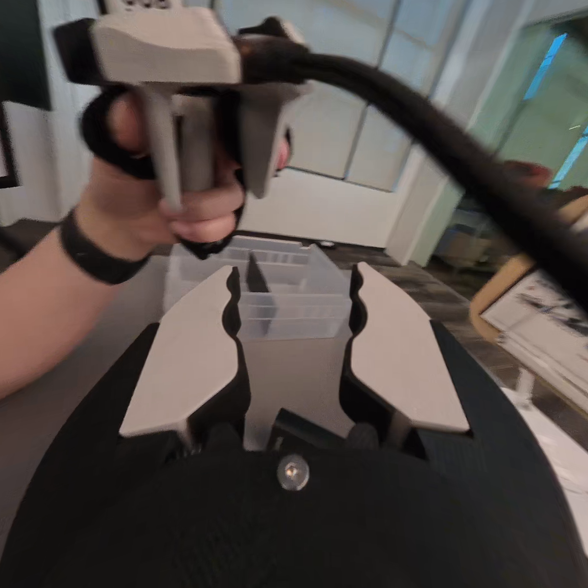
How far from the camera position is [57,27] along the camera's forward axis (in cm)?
9.1

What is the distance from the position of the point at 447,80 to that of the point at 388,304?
3778 mm

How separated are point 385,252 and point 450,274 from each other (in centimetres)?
88.5

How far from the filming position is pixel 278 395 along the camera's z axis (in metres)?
0.371

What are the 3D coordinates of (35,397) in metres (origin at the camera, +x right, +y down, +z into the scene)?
(-0.271, 0.108, 0.296)

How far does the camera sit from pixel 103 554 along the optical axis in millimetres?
43

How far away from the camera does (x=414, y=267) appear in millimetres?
3420

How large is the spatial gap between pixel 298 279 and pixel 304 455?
1.920 ft

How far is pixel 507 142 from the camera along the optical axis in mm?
3435

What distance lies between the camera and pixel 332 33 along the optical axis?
2278mm

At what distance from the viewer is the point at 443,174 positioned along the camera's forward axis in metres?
2.896

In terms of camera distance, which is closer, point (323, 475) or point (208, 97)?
point (323, 475)

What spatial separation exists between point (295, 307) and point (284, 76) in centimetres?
36.3

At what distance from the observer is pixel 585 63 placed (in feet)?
10.268

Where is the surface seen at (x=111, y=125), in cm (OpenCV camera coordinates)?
(-6.9, -6.4, 10.2)

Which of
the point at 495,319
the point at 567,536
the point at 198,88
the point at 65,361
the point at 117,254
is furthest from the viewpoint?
the point at 495,319

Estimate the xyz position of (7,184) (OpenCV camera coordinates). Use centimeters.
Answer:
(-65.6, -25.4, 62.4)

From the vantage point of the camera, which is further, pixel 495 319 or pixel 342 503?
pixel 495 319

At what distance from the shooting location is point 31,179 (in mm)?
1983

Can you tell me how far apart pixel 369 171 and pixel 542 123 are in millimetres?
2545

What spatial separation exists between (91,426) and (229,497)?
3.8cm

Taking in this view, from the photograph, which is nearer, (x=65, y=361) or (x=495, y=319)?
(x=65, y=361)

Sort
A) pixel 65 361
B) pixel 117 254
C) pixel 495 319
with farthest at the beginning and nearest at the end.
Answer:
1. pixel 495 319
2. pixel 65 361
3. pixel 117 254
